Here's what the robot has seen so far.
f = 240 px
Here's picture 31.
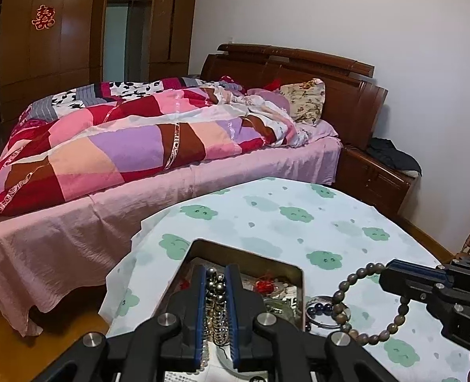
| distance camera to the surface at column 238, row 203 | 0.5 metres |
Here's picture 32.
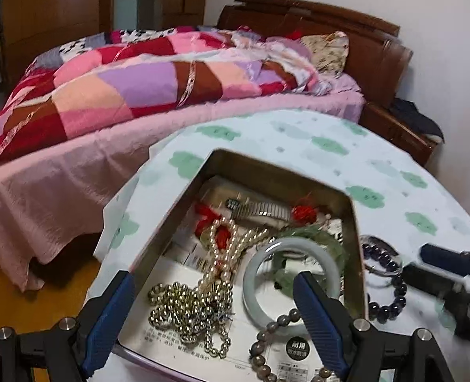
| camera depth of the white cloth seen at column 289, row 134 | 0.4 metres |
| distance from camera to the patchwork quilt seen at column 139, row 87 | 0.6 metres |
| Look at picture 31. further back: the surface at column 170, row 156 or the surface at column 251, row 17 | the surface at column 251, row 17 |
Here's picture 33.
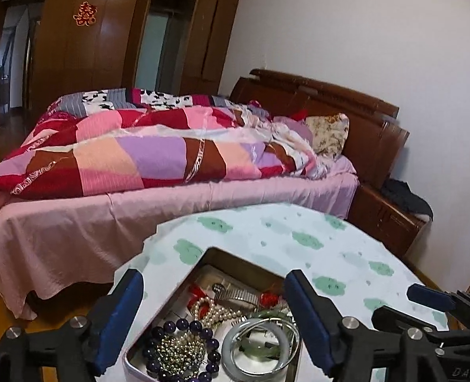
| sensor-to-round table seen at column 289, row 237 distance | 0.5 metres |
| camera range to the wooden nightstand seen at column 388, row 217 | 1.3 metres |
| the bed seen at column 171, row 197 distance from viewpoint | 0.8 metres |
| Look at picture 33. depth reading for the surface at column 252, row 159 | 1.1 metres |
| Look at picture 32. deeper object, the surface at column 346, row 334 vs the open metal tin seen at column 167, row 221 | the open metal tin seen at column 167, row 221 |
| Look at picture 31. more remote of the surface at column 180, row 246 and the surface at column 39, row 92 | the surface at column 39, row 92 |
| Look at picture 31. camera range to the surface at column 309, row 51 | 1.7 metres |
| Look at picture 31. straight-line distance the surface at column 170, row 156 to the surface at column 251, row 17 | 2.2 metres |
